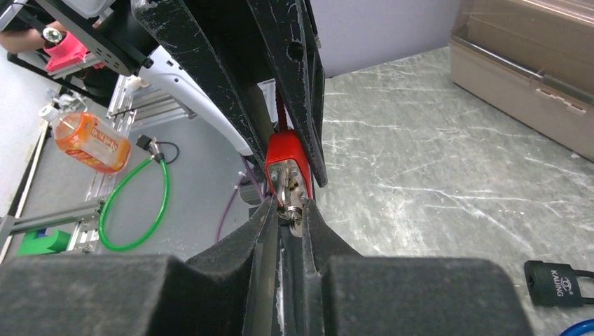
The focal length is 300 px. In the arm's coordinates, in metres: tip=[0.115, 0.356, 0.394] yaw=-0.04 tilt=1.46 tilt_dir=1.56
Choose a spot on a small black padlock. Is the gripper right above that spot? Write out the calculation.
Small black padlock: pixel (551, 278)
Where the gripper would land: (290, 204)
Offset right in the picture ~ 0.238 m
Offset up in the picture ~ 0.029 m (measured parallel to the ground, though from here the point appears below the landing spot)
Picture right, in the arm's axes = (cos(yaw), sin(yaw)) = (cos(-0.04), sin(-0.04)) = (0.999, -0.040)
Picture up, in the arm's axes = (-sin(yaw), cos(yaw)) = (0.040, 0.999)
Move = offset right * picture right + offset up * picture up = 0.238 * (0.999, -0.040) + 0.029 * (0.040, 0.999) = (0.239, 0.019) m
Goal = tip + move = (0.115, 0.356) + (0.239, 0.019) = (0.354, 0.375) m
Length of the move = sqrt(0.239**2 + 0.019**2) = 0.240 m
Lined up (within 0.02 m)? 0.240 >= 0.02, so no
